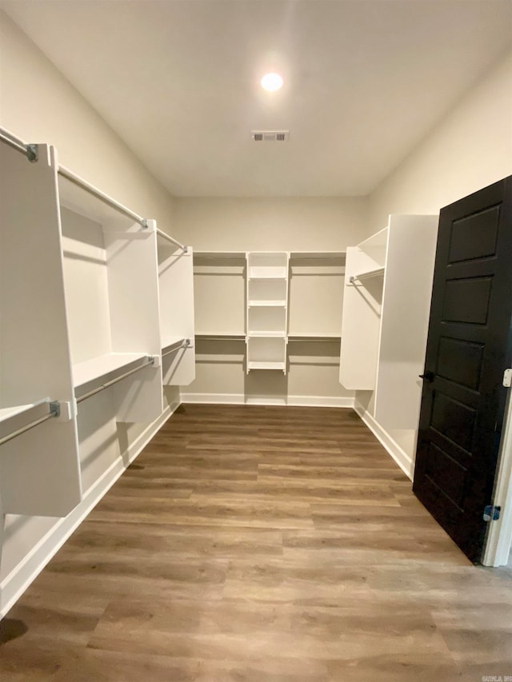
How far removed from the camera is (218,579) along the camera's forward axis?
60.5 inches

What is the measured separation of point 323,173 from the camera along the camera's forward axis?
2959 millimetres

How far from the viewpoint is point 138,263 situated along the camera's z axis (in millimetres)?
2098

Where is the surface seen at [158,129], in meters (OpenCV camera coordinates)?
(-0.77, -1.67, 2.22)

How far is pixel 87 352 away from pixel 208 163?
2.13m

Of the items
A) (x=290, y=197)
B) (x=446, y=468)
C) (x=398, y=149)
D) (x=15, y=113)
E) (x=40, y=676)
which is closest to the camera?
(x=40, y=676)

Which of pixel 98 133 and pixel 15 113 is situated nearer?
pixel 15 113

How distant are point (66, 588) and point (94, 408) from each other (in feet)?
3.34

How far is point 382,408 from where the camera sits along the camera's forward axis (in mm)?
2295

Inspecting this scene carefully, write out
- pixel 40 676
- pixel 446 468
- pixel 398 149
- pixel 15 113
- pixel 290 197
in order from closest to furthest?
pixel 40 676
pixel 15 113
pixel 446 468
pixel 398 149
pixel 290 197

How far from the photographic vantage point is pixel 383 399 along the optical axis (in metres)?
2.29

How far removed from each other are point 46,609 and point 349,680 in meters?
1.43

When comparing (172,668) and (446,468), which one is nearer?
(172,668)

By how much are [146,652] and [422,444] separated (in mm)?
2059

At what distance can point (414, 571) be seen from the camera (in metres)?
1.60

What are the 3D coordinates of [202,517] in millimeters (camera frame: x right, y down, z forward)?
(-374, 1243, 1979)

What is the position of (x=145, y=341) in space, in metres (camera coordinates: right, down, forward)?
(-0.86, 0.01, 2.17)

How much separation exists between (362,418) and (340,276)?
190 cm

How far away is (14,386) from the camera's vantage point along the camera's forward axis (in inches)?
48.0

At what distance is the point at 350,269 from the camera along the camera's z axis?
3.17 metres

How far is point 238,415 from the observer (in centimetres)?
370

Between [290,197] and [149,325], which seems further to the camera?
[290,197]

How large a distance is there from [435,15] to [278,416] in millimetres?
3506
